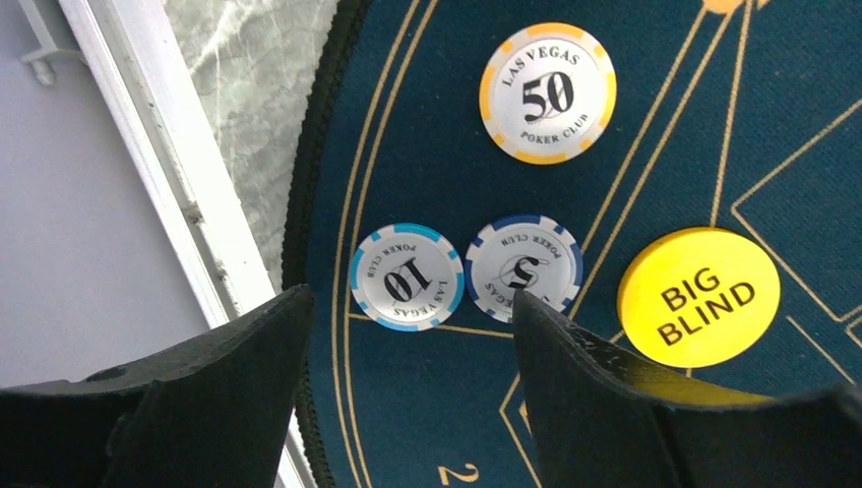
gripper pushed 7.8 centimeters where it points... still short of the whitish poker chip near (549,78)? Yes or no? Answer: No
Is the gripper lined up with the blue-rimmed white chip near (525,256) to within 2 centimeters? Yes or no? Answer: No
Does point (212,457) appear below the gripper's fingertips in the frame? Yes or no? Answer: Yes.
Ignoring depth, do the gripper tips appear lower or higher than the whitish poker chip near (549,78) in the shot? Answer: The gripper tips are lower in the shot.
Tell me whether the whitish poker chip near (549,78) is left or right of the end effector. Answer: The answer is right.
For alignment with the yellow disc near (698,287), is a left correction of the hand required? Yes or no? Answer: No
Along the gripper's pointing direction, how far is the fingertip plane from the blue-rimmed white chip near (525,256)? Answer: Approx. 1.1 centimeters.
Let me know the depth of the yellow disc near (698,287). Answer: That's 14.4 centimeters.
